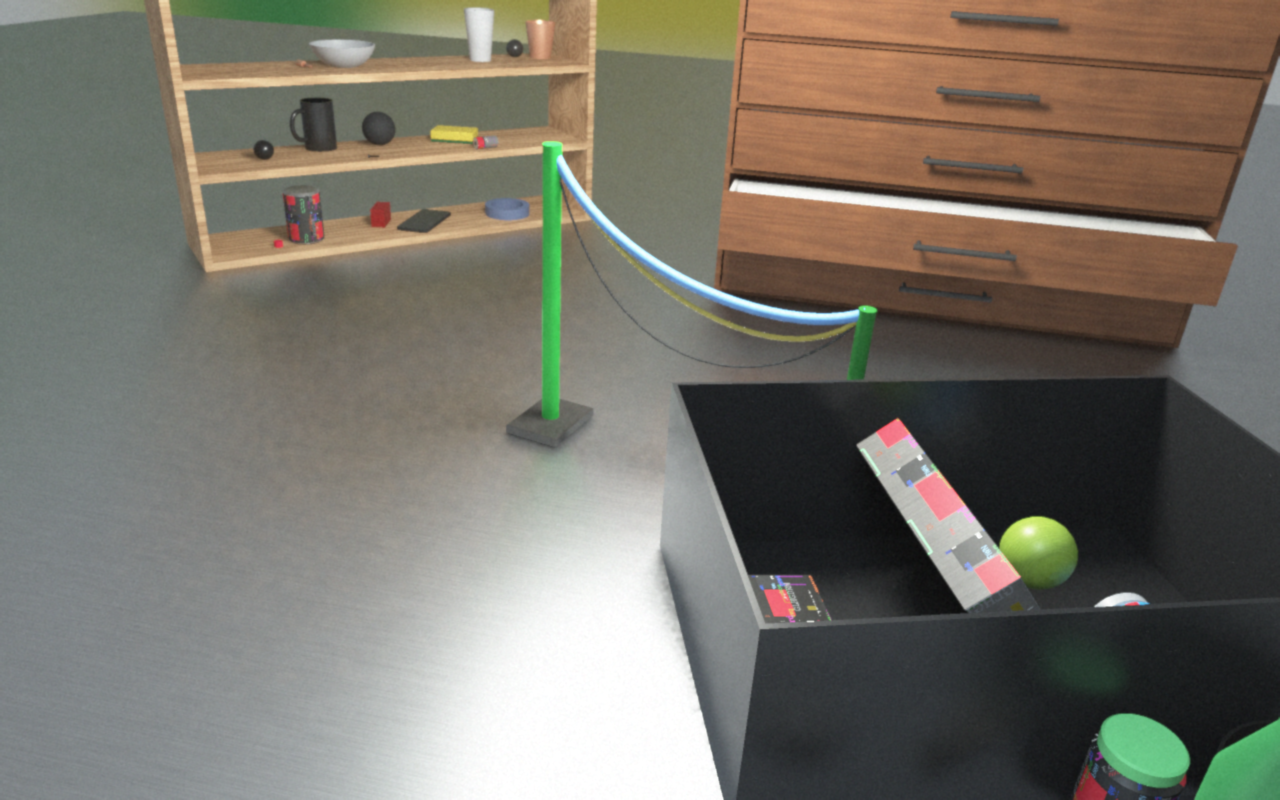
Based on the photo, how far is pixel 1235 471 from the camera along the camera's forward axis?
3.301 feet

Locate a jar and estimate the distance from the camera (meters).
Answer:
(1132, 762), 0.712 meters

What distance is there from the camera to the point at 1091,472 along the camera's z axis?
1.159 m

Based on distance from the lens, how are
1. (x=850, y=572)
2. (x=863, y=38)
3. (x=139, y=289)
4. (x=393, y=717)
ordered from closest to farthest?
(x=393, y=717), (x=850, y=572), (x=863, y=38), (x=139, y=289)

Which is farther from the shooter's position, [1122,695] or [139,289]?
[139,289]

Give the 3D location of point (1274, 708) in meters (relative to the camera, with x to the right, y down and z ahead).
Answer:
(0.541, 0.263, 0.798)

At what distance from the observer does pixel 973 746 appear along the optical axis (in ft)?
2.526

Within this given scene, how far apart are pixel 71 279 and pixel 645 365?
1130 millimetres

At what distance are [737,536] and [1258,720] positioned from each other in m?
0.540

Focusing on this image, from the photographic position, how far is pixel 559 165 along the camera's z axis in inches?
46.97

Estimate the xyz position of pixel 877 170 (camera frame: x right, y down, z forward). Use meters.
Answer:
(0.437, -0.422, 1.723)

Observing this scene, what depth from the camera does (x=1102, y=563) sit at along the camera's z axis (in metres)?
1.138

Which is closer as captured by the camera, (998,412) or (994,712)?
(994,712)

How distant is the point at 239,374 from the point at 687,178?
1.573 metres

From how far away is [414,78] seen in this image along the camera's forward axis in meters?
1.925

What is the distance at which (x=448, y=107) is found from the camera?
11.368ft

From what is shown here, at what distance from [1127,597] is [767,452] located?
15.75 inches

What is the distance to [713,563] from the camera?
83.1cm
